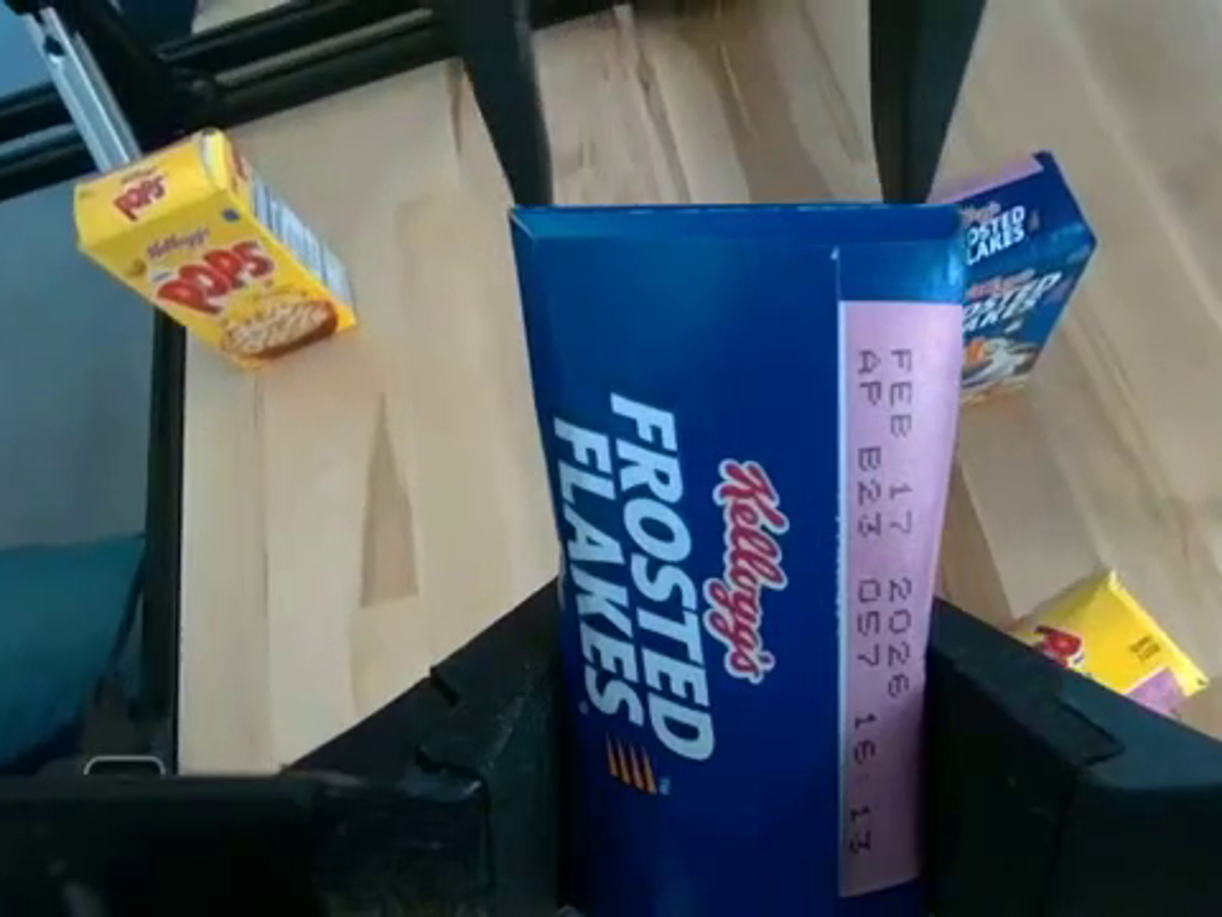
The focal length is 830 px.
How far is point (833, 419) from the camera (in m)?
0.072
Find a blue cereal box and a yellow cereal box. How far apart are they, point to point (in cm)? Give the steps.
Blue cereal box: at (747, 329), depth ≈ 7.2 cm
Yellow cereal box: at (187, 227), depth ≈ 37.9 cm
Gap in the image plane ≈ 24.4 cm
Depth gap = 37.9 - 7.2 = 30.7 cm
Straight-line distance = √(gap in the image plane² + depth gap²) = √(24.4² + 30.7²) = 39.2 cm
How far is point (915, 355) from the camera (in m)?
0.073
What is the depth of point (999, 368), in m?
0.360
